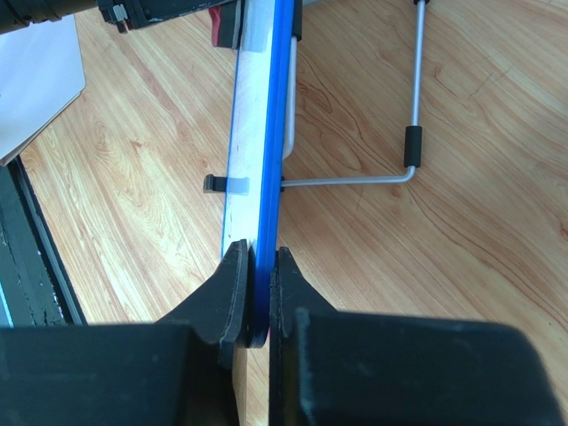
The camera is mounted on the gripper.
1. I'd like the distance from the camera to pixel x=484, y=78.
247 mm
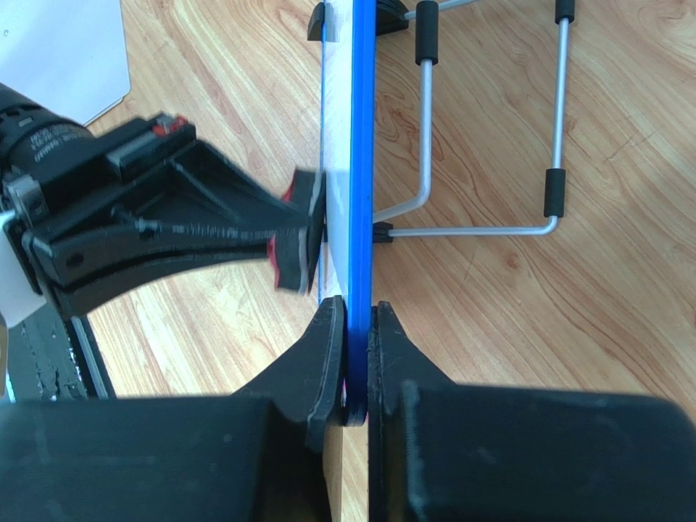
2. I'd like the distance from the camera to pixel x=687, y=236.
233 mm
